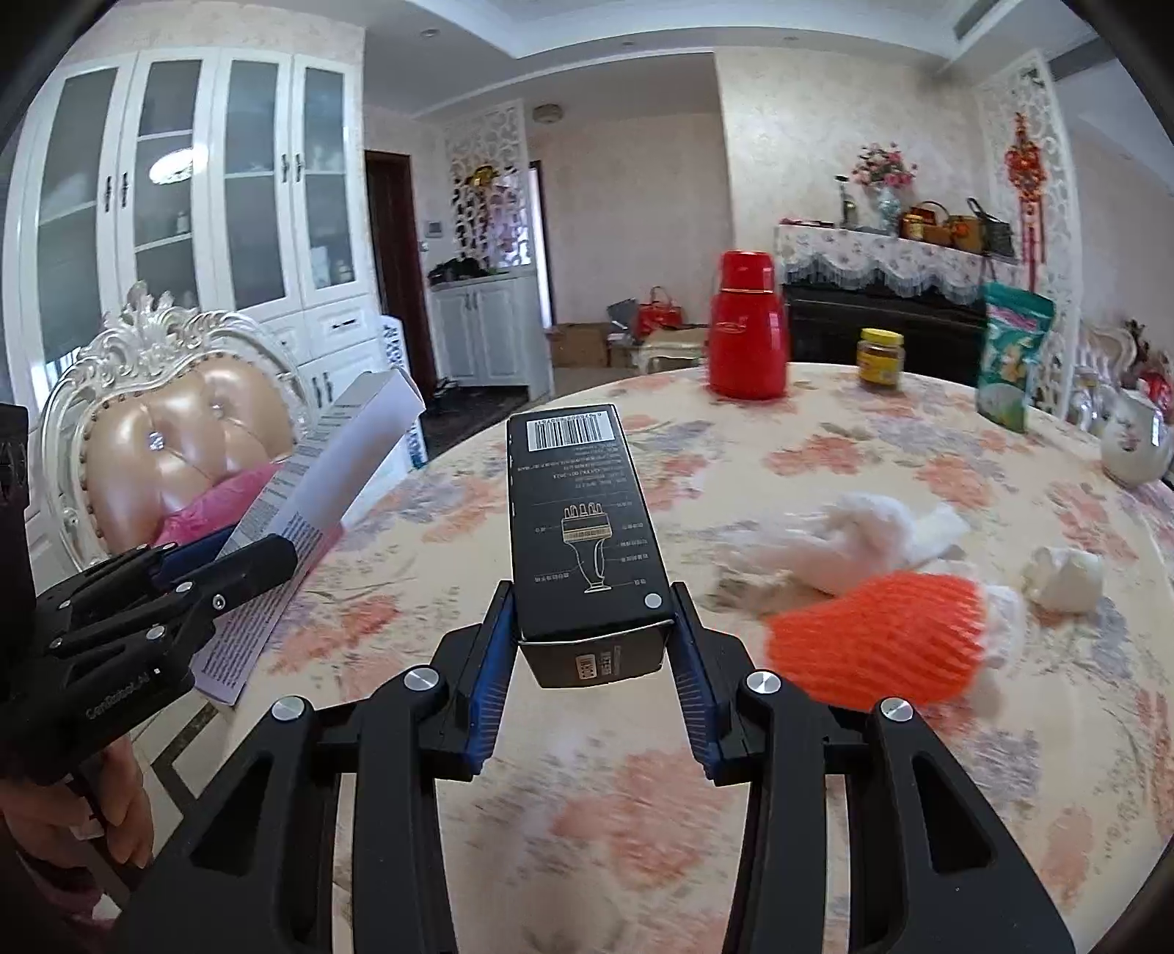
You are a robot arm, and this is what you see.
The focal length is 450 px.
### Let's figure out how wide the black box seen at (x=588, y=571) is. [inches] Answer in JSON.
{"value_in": 1.5}

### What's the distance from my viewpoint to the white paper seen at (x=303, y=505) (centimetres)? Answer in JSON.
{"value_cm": 14.9}

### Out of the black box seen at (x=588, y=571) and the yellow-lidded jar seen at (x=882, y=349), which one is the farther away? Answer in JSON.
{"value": "yellow-lidded jar"}

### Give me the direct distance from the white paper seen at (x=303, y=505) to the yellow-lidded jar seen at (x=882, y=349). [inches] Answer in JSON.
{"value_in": 33.1}

